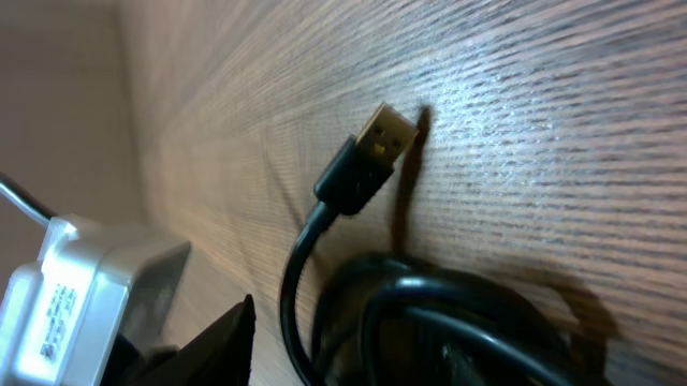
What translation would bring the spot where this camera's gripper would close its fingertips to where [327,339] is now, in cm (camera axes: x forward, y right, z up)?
(4.7, -0.5, -2.5)

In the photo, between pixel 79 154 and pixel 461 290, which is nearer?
pixel 461 290

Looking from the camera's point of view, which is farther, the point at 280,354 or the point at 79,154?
the point at 79,154

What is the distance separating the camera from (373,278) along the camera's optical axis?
11.7 cm

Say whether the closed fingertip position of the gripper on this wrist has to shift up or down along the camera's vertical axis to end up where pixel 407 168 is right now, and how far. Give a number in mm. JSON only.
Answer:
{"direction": "up", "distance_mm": 42}

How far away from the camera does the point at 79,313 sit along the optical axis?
0.089m

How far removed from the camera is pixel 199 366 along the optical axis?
0.061 meters

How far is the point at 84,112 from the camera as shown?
0.613m

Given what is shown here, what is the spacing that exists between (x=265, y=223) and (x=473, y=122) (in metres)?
0.132

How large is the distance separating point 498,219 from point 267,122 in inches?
4.73

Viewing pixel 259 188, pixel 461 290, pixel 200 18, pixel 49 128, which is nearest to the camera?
pixel 461 290

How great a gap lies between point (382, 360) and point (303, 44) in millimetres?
117

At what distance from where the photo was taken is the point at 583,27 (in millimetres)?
61

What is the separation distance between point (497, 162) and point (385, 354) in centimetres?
7.5

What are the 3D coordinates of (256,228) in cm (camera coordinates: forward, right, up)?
(20.0, -4.8, -2.1)

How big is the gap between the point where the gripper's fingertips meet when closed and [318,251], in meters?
0.053

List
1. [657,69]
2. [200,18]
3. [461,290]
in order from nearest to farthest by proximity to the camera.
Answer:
1. [657,69]
2. [461,290]
3. [200,18]

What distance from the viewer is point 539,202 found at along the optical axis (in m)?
0.071

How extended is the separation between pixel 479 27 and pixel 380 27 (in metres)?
0.032

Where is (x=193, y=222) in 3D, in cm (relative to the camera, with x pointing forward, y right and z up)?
(32.3, -13.6, -2.8)

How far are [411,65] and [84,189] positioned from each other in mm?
713

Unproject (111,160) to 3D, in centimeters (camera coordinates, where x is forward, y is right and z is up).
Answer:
(64.3, -42.6, 6.0)

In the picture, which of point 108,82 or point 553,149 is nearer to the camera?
point 553,149

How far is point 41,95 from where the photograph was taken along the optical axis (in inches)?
22.68

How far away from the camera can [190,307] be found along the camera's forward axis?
1.296 ft

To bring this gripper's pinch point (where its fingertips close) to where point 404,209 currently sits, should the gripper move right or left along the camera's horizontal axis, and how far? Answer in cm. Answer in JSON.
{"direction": "right", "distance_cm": 1.9}

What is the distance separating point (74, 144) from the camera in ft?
1.991
